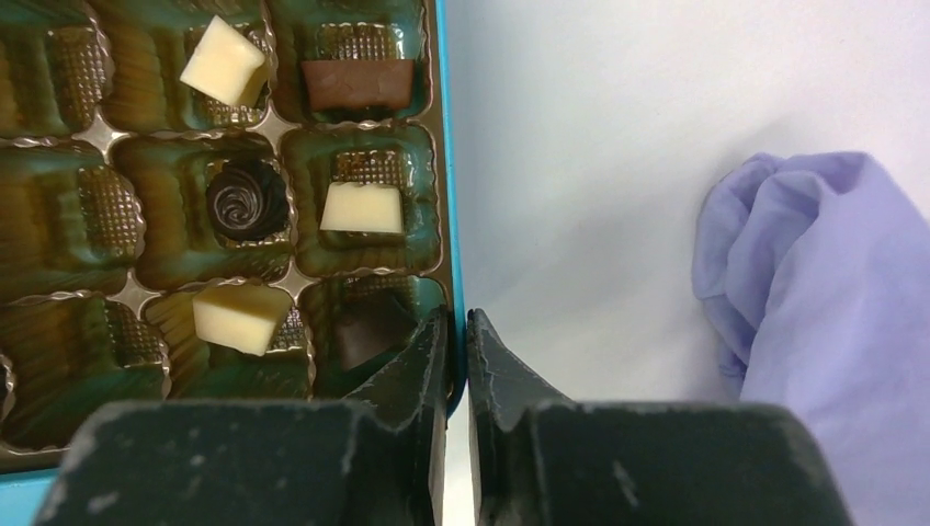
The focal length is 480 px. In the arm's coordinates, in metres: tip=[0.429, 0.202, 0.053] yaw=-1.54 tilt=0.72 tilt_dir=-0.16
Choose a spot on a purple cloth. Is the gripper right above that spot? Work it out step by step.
Purple cloth: at (812, 269)
Spot straight below the gripper: (441, 287)
Error right in the picture ≈ 0.100 m
Error up in the picture ≈ 0.017 m
Picture right, in the arm's axes = (cos(yaw), sin(yaw)) = (cos(-1.54), sin(-1.54)) = (0.031, -1.000)
Picture up, in the arm's axes = (-sin(yaw), cos(yaw)) = (1.000, 0.031)
Move = error right · picture right + error up · picture up = 0.100 · (0.031, -1.000) + 0.017 · (1.000, 0.031) = (0.020, -0.099) m
Goal = tip + move = (0.429, 0.202) + (0.020, -0.099) = (0.449, 0.103) m
Length of the move = √(0.020² + (-0.099)²) = 0.101 m
Lined up (within 0.02 m)? 0.101 ≥ 0.02, so no
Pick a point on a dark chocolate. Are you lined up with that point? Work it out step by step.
Dark chocolate: at (376, 323)
Spot straight below the gripper: (441, 287)
Error right in the picture ≈ -0.026 m
Error up in the picture ≈ -0.004 m
Picture right, in the arm's axes = (cos(yaw), sin(yaw)) = (cos(-1.54), sin(-1.54)) = (0.031, -1.000)
Picture up, in the arm's axes = (-sin(yaw), cos(yaw)) = (1.000, 0.031)
Move = error right · picture right + error up · picture up = -0.026 · (0.031, -1.000) + (-0.004) · (1.000, 0.031) = (-0.005, 0.026) m
Goal = tip + move = (0.429, 0.202) + (-0.005, 0.026) = (0.424, 0.228) m
Length of the move = √((-0.005)² + 0.026²) = 0.026 m
Lined up (within 0.02 m)? 0.026 ≥ 0.02, so no
